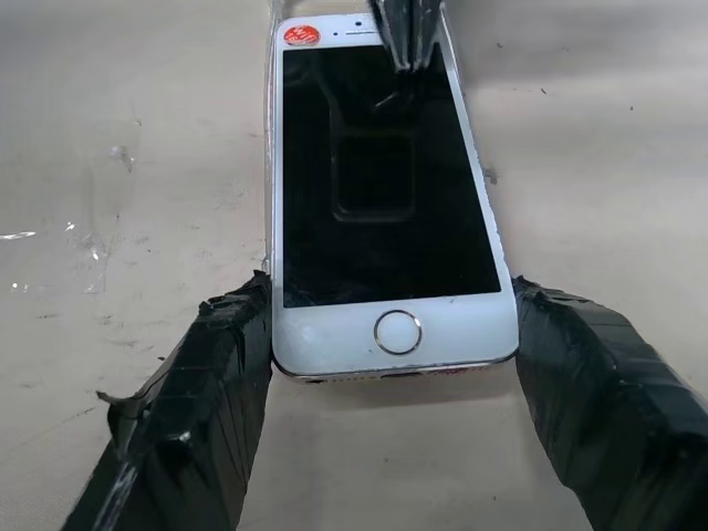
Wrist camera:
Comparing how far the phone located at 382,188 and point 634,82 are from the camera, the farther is point 634,82.
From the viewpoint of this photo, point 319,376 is 3.7 in away.
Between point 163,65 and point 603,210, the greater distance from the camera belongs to point 163,65.
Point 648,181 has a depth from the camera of 4.9 in.
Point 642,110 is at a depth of 5.2 in.
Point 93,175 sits 5.1 in from the camera.
